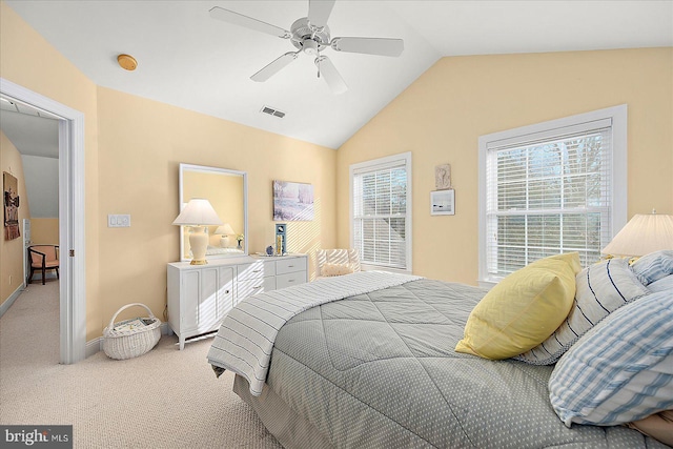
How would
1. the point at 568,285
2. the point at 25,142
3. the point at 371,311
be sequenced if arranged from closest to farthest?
the point at 568,285 < the point at 371,311 < the point at 25,142

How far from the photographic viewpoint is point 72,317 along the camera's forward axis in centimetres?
253

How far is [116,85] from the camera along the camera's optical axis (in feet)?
9.11

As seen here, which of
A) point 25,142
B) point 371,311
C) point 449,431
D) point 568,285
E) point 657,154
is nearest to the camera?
point 449,431

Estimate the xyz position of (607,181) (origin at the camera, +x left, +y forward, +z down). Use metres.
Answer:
(-2.26, 2.53, -0.36)

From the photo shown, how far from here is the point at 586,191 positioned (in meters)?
2.64

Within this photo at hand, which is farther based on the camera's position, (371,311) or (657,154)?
(657,154)

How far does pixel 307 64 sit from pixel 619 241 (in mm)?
3011

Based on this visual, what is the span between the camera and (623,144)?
238 centimetres

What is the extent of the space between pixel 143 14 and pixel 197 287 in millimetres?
2261

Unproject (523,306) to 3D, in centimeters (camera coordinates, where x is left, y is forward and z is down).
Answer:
(-63, 102, 28)

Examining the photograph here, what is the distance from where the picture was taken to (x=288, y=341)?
1402 mm

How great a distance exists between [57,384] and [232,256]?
1.77 meters

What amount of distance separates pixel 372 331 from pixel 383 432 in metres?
0.40

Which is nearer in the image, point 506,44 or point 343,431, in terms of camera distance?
point 343,431

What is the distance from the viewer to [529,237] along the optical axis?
2.98 m

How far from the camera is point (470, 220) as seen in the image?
3.30 meters

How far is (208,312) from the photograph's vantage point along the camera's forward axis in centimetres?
298

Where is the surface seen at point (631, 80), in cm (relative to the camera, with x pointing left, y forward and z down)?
(-229, 235, -112)

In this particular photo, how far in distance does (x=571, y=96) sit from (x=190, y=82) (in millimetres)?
3494

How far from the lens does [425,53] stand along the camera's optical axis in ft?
11.1

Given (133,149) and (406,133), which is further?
(406,133)

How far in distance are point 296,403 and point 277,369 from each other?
7.0 inches
